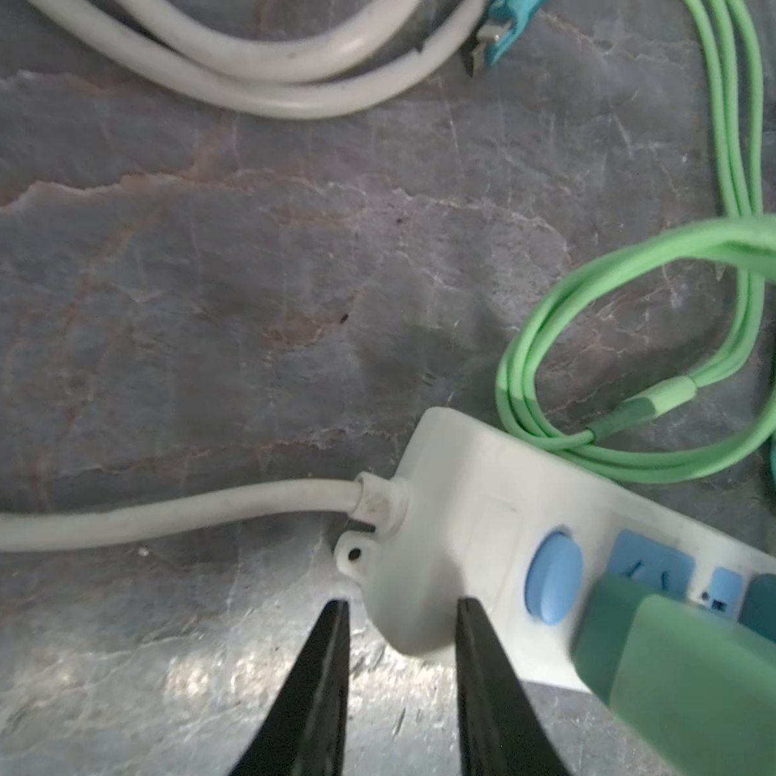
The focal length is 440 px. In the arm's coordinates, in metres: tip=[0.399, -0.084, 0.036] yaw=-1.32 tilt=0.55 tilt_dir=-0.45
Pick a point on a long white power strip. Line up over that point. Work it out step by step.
Long white power strip: pixel (487, 495)
Where the gripper would land: (393, 630)
Offset right in the image ≈ 0.021 m
Offset up in the image ≈ 0.026 m
Image right, in the arm's axes = (cos(yaw), sin(yaw)) = (cos(-1.32), sin(-1.32)) = (0.248, -0.969)
Image up, in the arm's axes = (-sin(yaw), cos(yaw)) = (0.969, 0.248)
Move = offset right × image right + offset up × image up = 0.021 × (0.248, -0.969) + 0.026 × (0.969, 0.248) = (0.030, -0.014) m
New position = tip + move = (0.399, -0.084) + (0.030, -0.014) = (0.429, -0.098) m
Length of the move = √(0.030² + (-0.014)²) = 0.033 m
Already lined up (within 0.02 m)? 0.033 ≥ 0.02, so no
